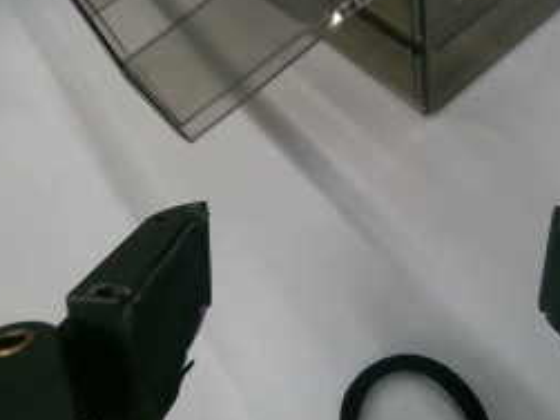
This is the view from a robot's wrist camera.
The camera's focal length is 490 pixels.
9.1 centimeters — is the spot at pixel (469, 177) closer than that to the camera? Return a boolean. -> false
Who is nearer to the camera, the spot at pixel (128, 376) or the spot at pixel (103, 121)? Answer in a sentence. -> The spot at pixel (128, 376) is closer to the camera.
the depth at the spot at pixel (516, 30)? Tell me briefly. -> 19.1 centimeters from the camera.
